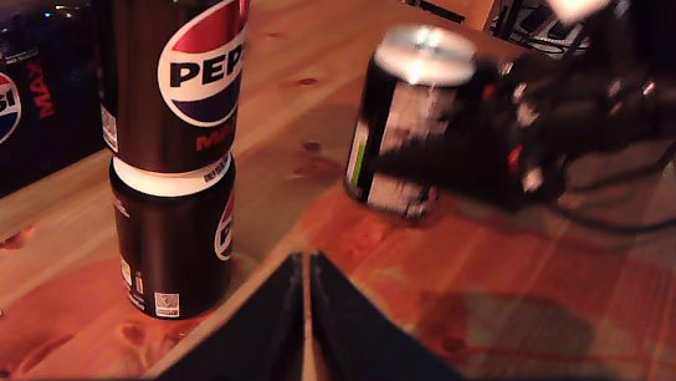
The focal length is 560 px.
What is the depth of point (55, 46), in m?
0.38
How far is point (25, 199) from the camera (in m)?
0.40
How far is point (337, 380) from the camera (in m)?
0.09
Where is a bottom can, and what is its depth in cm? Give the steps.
Position in the image: (174, 218)
Edge pixels: (118, 239), (231, 235)
Span in pixels = √((231 - 118)² + (239 - 235)²) = 113 px
Physical span ≈ 6.1 cm
Distance from the camera = focal length · physical span / span in pixels = 560 · 6.1 / 113 = 30.2 cm
